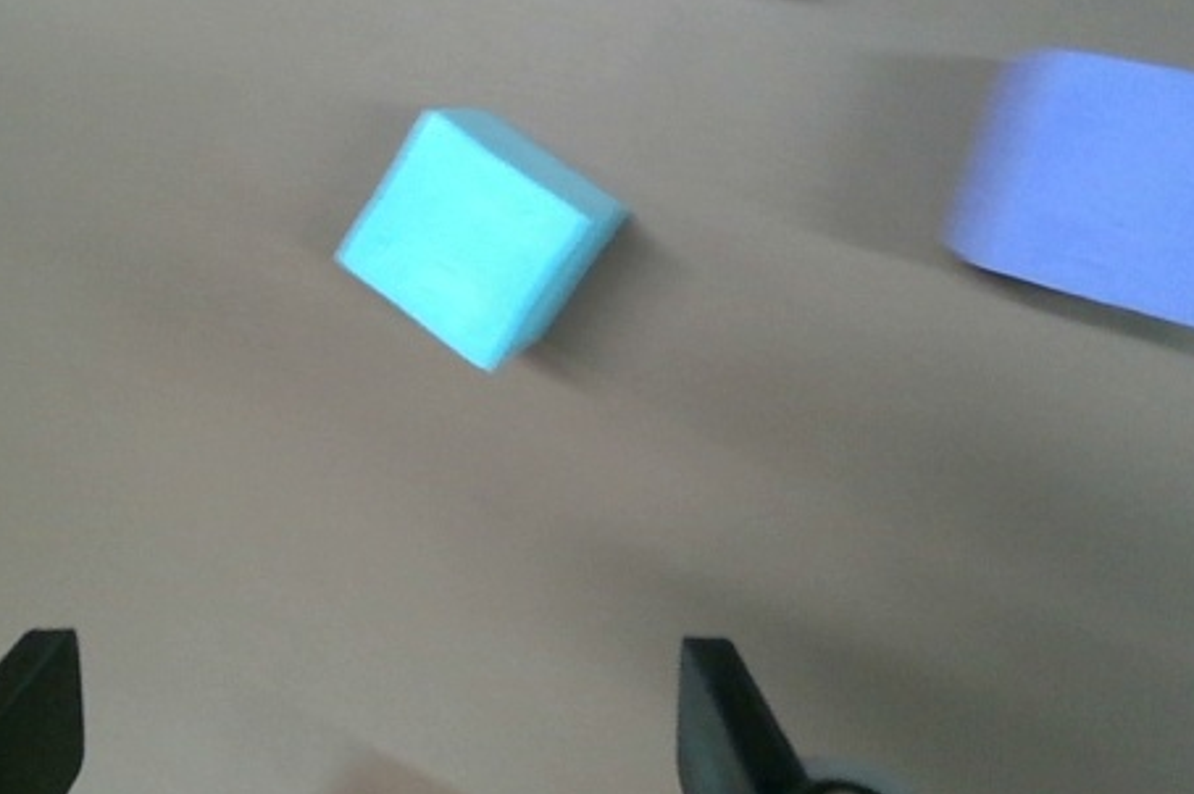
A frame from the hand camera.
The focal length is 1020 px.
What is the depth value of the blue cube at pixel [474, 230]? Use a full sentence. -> From the lens, the blue cube at pixel [474, 230] is about 31.7 centimetres away.
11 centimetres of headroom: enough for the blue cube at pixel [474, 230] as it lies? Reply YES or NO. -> YES
